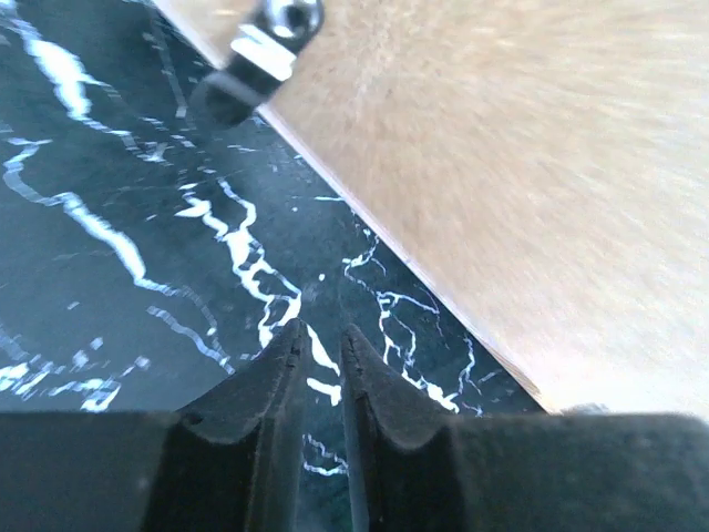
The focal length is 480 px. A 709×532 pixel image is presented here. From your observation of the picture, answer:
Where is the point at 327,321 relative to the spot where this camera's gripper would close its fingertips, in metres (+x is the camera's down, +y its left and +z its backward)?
(0.010, 0.004, -0.105)

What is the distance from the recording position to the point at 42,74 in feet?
0.546

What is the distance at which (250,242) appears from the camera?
220mm

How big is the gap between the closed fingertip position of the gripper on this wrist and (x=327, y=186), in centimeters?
9.0

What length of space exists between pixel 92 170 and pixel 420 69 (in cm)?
14.0

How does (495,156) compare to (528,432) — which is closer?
(528,432)

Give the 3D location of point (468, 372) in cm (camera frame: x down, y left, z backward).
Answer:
(6.7, -7.1, -30.4)

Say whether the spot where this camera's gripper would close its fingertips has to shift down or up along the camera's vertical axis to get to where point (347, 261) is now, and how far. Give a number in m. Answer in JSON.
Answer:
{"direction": "up", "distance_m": 0.022}

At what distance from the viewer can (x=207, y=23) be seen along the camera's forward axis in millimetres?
171

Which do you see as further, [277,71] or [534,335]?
[534,335]

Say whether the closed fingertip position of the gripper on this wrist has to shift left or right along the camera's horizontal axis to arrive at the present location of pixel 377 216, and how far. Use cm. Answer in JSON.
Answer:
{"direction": "right", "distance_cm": 2.1}

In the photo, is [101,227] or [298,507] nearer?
[101,227]

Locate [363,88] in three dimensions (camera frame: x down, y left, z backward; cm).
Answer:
(-7.3, -0.4, -19.9)

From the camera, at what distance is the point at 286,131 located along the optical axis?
0.658 feet

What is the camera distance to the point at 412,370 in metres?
0.289

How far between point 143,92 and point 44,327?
115mm

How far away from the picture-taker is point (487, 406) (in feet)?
1.064

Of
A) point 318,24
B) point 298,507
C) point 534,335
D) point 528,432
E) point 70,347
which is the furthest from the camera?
point 298,507

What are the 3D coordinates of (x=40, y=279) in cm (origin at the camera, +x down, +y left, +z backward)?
(0.6, 13.6, -19.8)

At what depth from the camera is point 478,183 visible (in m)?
0.234

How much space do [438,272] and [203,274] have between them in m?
0.119

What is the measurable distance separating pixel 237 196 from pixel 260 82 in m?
0.051

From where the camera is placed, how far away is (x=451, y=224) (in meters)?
0.242

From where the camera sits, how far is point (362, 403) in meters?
0.082

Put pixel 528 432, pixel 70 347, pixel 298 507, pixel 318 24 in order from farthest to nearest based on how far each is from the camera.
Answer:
pixel 298 507
pixel 70 347
pixel 318 24
pixel 528 432

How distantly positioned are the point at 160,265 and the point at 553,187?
192mm

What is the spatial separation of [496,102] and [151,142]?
5.83 inches
